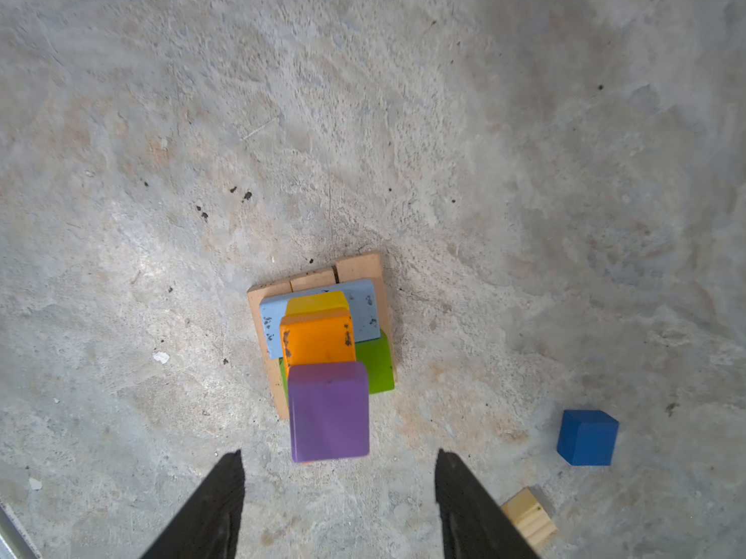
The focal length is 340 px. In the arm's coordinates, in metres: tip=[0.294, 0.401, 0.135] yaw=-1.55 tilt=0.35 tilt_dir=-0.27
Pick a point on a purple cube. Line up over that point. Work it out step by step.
Purple cube: pixel (328, 411)
Spot straight below the gripper: (325, 420)
Gap right in the image ≈ 0.001 m
Gap up in the image ≈ 0.003 m
Image right, in the arm's axes = (cos(yaw), sin(yaw)) = (cos(-1.55), sin(-1.55)) = (0.021, -1.000)
Image up, in the arm's axes = (-sin(yaw), cos(yaw)) = (1.000, 0.021)
Move = gap right × image right + gap up × image up = 0.001 × (0.021, -1.000) + 0.003 × (1.000, 0.021) = (0.003, -0.001) m
Target = tip + move = (0.294, 0.401) + (0.003, -0.001) = (0.297, 0.400) m
Length of the move = √(0.003² + (-0.001)²) = 0.003 m
Lined up already (within 0.02 m)? 0.003 < 0.02, so yes
